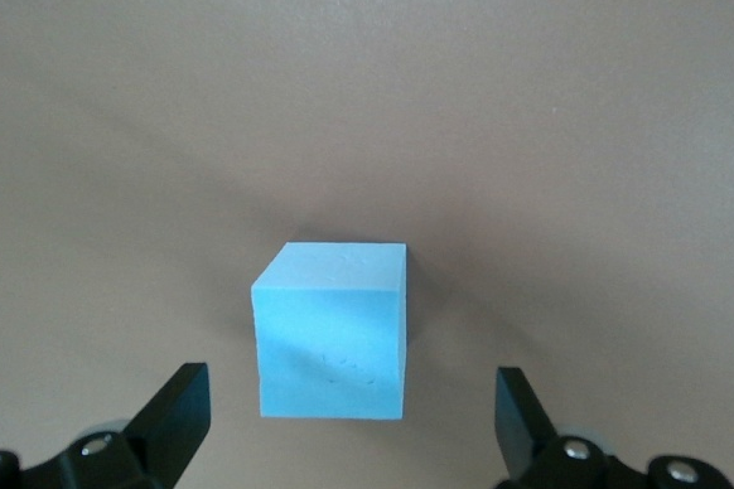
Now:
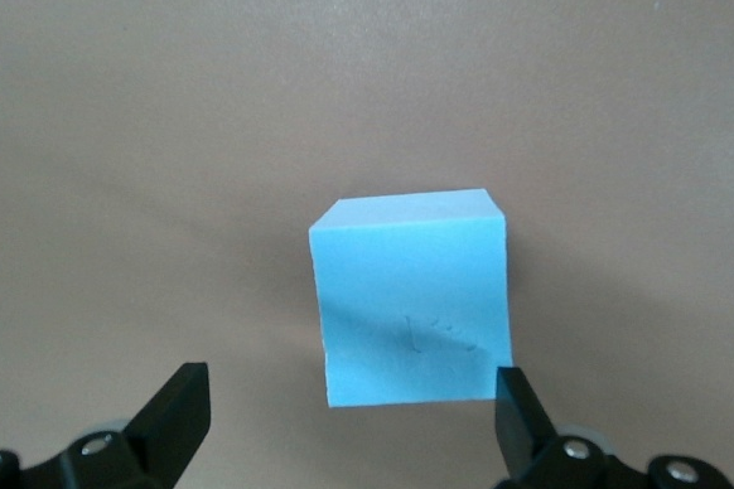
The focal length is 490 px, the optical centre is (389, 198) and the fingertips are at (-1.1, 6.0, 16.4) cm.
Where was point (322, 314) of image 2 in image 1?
[258, 350]
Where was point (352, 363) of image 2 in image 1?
[280, 387]
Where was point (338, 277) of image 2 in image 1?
[272, 324]
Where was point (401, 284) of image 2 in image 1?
[319, 332]
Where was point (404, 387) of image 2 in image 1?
[319, 406]
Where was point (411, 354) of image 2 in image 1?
[326, 383]
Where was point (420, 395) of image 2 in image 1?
[332, 412]
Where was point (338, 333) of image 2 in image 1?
[270, 364]
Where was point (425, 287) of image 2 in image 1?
[338, 336]
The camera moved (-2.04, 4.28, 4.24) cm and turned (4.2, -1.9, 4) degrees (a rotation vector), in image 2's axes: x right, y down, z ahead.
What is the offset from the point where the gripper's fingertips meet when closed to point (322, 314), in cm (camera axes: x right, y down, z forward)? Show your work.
Same point in image 1: (258, 350)
Lens distortion: small
With the camera's turn undone = (258, 350) rotated by (-4.2, 1.9, -4) degrees = (284, 397)
Parallax in y = 397 - 314 = 83 px
Pixels from centre = 397 - 198 = 199 px
Depth = (focal length · move down - pixels from centre · move ahead) / parallax = (490 · 4.28 - 199 · 4.24) / 83 = (2097.2 - 843.76) / 83 = 1253.44 / 83 = 15.1 cm
Right of the camera = (x - centre x) · depth / focal length = (322 - 389) · 15.1 / 490 = -2.1 cm
Down from the camera = (y - centre y) · depth / focal length = (314 - 198) · 15.1 / 490 = 3.6 cm
From the fingertips = (right, down, depth) - fingertips = (-2.1, 3.6, 15.1) - (-1.1, 6.0, 16.4) = (-1.0, -2.4, -1.3) cm
Would the fingertips close on that exact spot? no
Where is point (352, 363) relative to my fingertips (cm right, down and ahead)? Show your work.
Same point in image 1: (280, 387)
Lens distortion: small
With the camera's turn undone = (280, 387) rotated by (-4.2, 1.9, -4) degrees = (309, 435)
Parallax in y = 435 - 363 = 72 px
Pixels from centre = 435 - 198 = 237 px
Depth = (focal length · move down - pixels from centre · move ahead) / parallax = (490 · 4.28 - 237 · 4.24) / 72 = (2097.2 - 1004.88) / 72 = 1092.32 / 72 = 15.2 cm
Right of the camera = (x - centre x) · depth / focal length = (352 - 389) · 15.2 / 490 = -1.1 cm
Down from the camera = (y - centre y) · depth / focal length = (363 - 198) · 15.2 / 490 = 5.1 cm
From the fingertips = (right, down, depth) - fingertips = (-1.1, 5.1, 15.2) - (-1.1, 6.0, 16.4) = (0.0, -0.9, -1.2) cm
Would the fingertips close on that exact spot? yes
